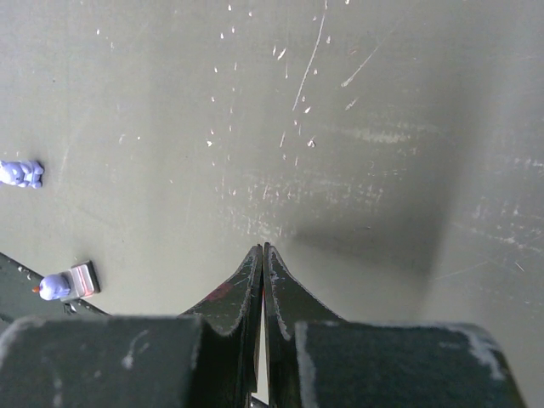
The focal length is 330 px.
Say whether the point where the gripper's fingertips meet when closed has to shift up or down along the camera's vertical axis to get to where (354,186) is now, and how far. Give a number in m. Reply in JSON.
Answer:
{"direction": "up", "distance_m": 0.029}

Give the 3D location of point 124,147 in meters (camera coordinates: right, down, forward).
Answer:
(-0.092, -0.037, 0.207)

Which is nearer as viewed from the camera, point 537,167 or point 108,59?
point 537,167

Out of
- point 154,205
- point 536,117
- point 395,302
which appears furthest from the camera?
point 154,205

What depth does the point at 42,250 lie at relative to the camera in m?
0.278

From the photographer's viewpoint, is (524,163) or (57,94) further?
(57,94)

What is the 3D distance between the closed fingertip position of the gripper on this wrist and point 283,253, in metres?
0.015

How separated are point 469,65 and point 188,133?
131 millimetres

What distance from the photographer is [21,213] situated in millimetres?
288

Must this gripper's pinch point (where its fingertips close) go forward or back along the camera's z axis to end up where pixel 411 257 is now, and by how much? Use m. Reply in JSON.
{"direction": "back", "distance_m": 0.018}

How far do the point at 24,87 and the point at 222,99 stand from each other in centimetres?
19.6

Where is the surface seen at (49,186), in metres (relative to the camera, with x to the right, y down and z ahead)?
(-0.174, -0.016, 0.258)

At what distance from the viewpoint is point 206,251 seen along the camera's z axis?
185 millimetres

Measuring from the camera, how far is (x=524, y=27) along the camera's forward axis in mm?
104

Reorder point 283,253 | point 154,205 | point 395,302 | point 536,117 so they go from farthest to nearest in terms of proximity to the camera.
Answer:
1. point 154,205
2. point 283,253
3. point 395,302
4. point 536,117

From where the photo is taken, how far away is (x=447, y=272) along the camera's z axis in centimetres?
12.5

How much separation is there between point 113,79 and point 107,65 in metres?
0.011

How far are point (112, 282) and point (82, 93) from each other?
0.429 feet

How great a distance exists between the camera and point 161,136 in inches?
7.49

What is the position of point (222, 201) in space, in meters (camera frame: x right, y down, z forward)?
(-0.026, -0.003, 0.174)

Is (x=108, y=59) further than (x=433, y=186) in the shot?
Yes

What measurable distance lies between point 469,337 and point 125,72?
218mm

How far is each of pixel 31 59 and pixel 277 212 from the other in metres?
0.232

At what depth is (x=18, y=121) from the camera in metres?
0.269

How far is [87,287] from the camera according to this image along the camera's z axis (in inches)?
9.23

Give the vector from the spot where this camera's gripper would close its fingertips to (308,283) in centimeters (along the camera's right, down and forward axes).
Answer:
(2.1, 1.6, 0.7)

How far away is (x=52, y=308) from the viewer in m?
0.280
